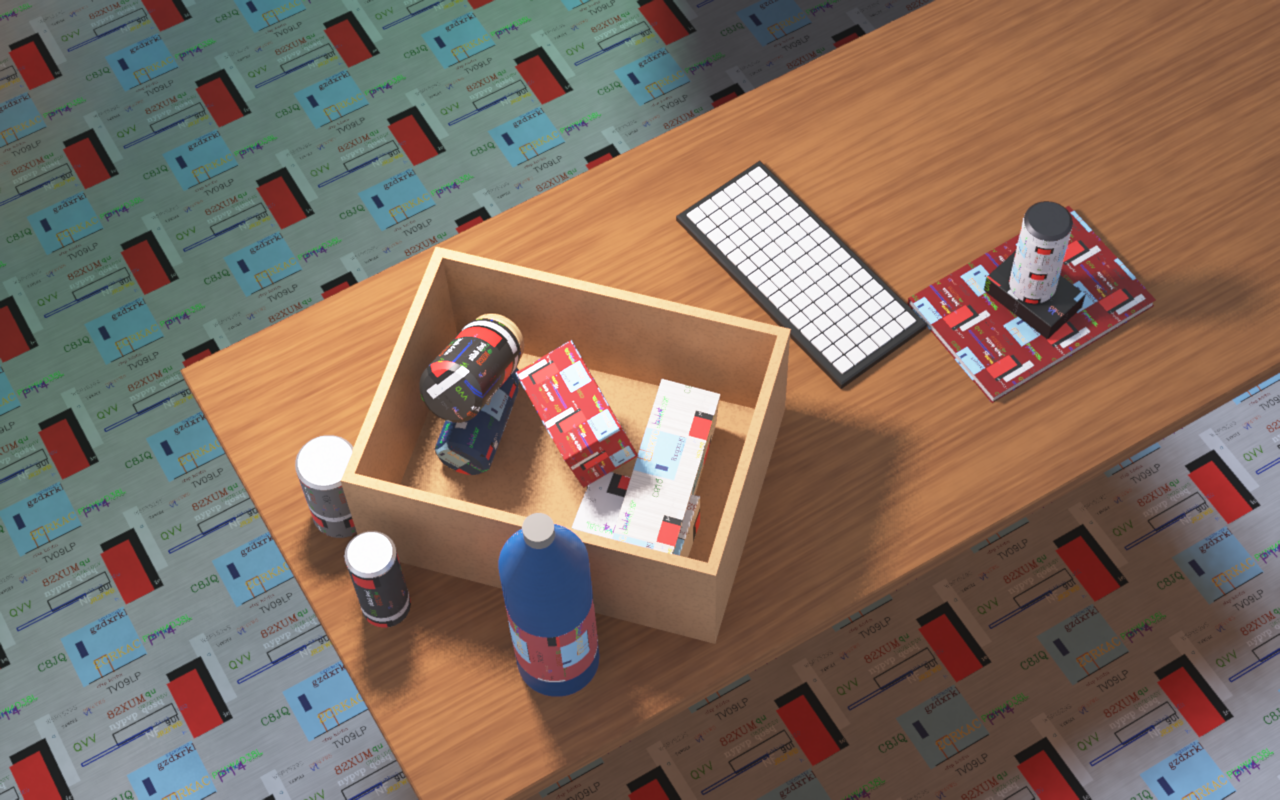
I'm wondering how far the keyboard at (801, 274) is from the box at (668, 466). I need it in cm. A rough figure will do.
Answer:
Around 34 cm, point to point.
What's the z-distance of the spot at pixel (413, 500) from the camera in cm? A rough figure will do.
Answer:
Depth: 216 cm.
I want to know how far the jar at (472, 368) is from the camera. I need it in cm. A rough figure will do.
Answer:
That's 221 cm.
